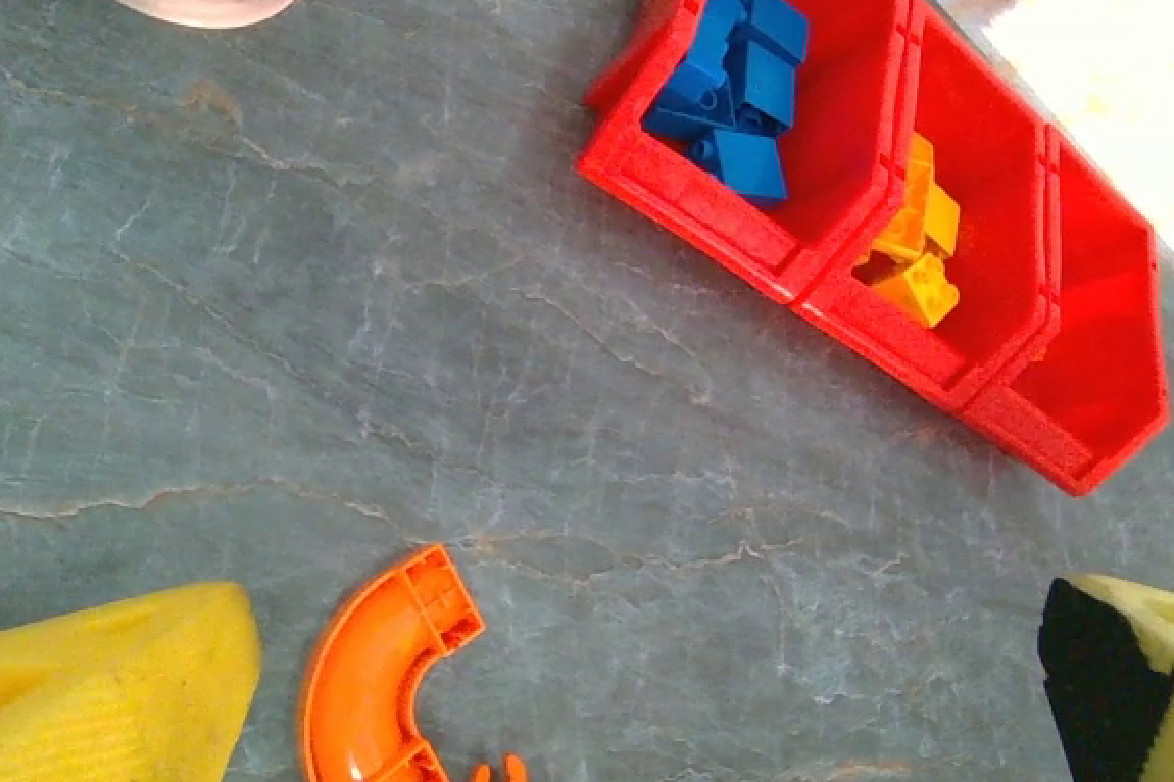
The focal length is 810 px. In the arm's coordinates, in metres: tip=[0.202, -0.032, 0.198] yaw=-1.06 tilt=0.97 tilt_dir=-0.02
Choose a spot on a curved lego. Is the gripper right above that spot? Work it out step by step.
Curved lego: at (364, 750)
Where the gripper would land: (272, 613)
Error right in the image ≈ 0.028 m
Error up in the image ≈ -0.038 m
Image right, in the arm's axes = (cos(yaw), sin(yaw)) = (cos(-1.06), sin(-1.06)) = (0.489, -0.872)
Image up, in the arm's axes = (-sin(yaw), cos(yaw)) = (0.872, 0.489)
Move = error right × image right + error up × image up = 0.028 × (0.489, -0.872) + (-0.038) × (0.872, 0.489) = (-0.019, -0.043) m
Goal = tip + move = (0.202, -0.032) + (-0.019, -0.043) = (0.183, -0.075) m
Length of the move = √((-0.019)² + (-0.043)²) = 0.047 m
Lined up (within 0.02 m)? 0.047 ≥ 0.02, so no
